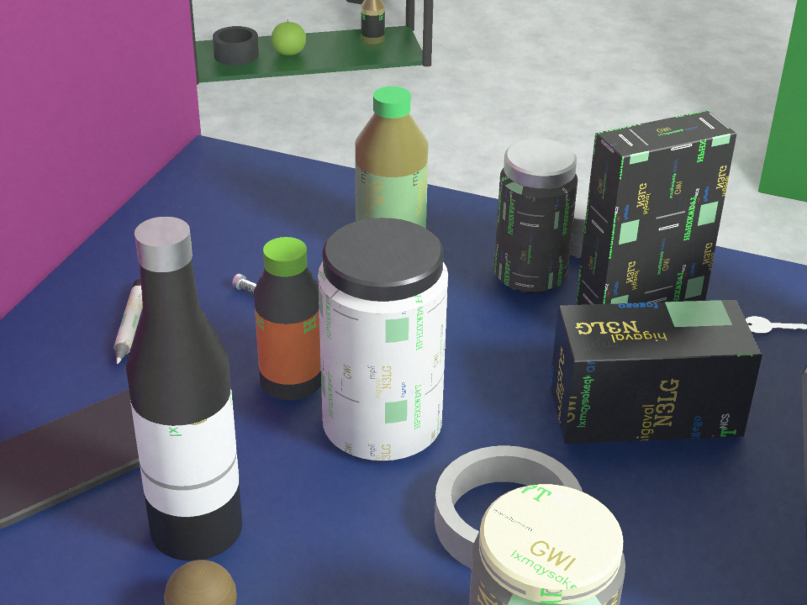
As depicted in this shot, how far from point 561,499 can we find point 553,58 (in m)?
2.35

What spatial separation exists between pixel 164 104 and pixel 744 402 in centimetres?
60.0

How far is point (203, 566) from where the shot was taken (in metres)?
0.77

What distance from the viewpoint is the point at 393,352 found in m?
0.84

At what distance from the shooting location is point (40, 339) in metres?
1.01

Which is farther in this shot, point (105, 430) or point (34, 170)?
point (34, 170)

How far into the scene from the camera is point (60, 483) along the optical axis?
87.1cm

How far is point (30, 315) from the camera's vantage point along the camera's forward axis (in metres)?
1.03

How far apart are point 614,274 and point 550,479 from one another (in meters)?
0.18

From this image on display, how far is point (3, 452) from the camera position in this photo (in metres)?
0.89

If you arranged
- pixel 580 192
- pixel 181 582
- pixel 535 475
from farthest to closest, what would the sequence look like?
1. pixel 580 192
2. pixel 535 475
3. pixel 181 582

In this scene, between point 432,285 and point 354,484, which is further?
point 354,484

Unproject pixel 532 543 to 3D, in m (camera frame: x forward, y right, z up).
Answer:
(0.683, 0.068, -0.126)

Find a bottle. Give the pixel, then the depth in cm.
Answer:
[392, 161], 103.6 cm

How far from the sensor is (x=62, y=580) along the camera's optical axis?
0.81 meters

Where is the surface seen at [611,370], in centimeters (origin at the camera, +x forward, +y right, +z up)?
(88.2, 14.1, -4.6)

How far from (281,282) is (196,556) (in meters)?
0.20

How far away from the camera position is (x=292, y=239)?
2.997 ft
